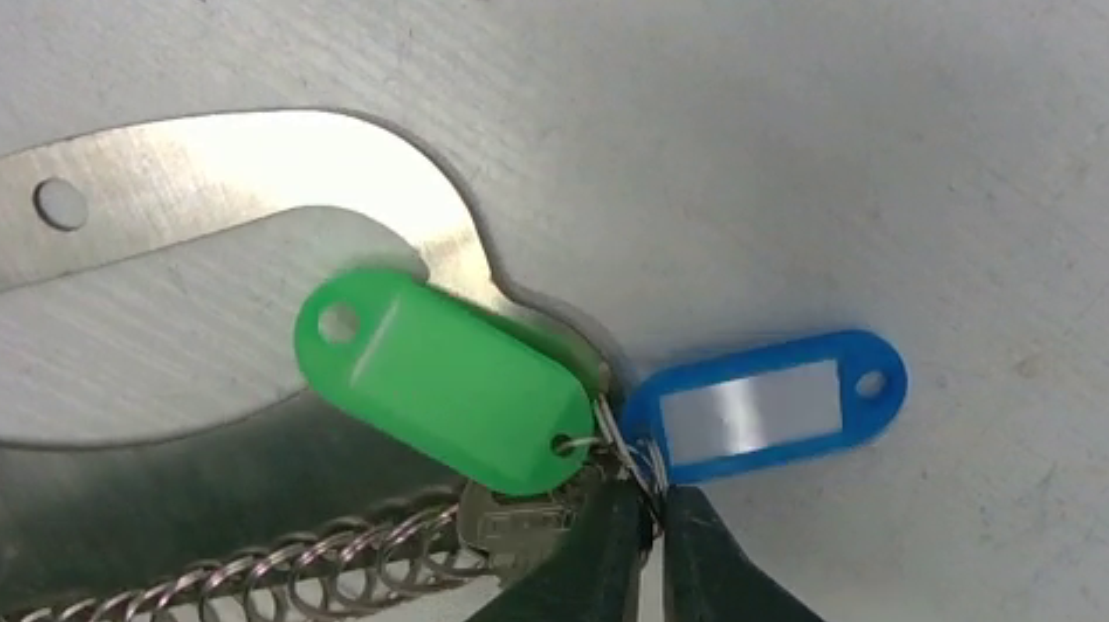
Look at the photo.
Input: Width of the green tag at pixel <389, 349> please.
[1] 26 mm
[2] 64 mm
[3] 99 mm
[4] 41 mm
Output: [1]
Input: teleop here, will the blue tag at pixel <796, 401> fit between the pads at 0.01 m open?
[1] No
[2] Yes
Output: [1]
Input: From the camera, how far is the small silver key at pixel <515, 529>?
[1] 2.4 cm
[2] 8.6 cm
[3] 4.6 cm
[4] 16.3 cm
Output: [4]
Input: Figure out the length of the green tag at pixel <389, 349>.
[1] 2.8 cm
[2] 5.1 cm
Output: [2]
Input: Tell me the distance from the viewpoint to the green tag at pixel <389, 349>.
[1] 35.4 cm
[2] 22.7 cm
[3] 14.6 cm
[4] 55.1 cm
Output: [3]
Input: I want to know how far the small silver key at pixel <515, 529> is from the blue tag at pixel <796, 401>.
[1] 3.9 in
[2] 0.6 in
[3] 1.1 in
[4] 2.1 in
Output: [4]
